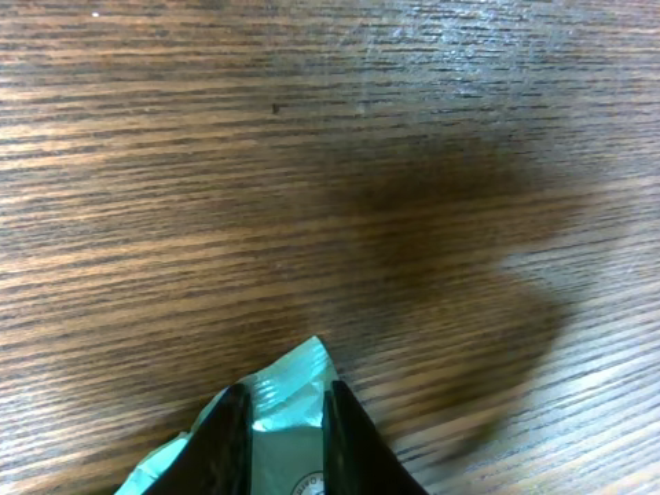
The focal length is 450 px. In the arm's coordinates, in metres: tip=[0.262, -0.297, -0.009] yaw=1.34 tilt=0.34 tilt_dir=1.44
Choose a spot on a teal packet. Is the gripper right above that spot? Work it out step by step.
Teal packet: pixel (289, 385)
Where the gripper would land: (284, 406)
Error right in the image ≈ 0.002 m
Error up in the image ≈ 0.005 m
Image right, in the arm's axes = (cos(yaw), sin(yaw)) = (cos(1.34), sin(1.34)) = (0.229, 0.973)
Image up, in the arm's axes = (-sin(yaw), cos(yaw)) = (-0.973, 0.229)
Move = error right · image right + error up · image up = 0.002 · (0.229, 0.973) + 0.005 · (-0.973, 0.229) = (-0.004, 0.003) m
Target = tip + move = (0.262, -0.297) + (-0.004, 0.003) = (0.258, -0.294) m
Distance to move = √((-0.004)² + 0.003²) = 0.005 m
Lined up (within 0.02 m)? 0.005 < 0.02, so yes
